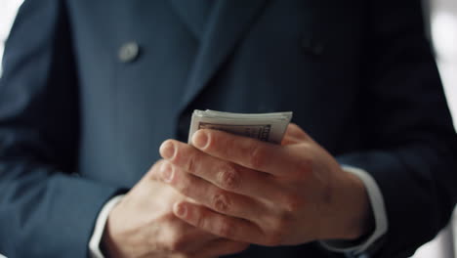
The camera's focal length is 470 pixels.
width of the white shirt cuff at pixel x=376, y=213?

It measures about 6.8 cm.

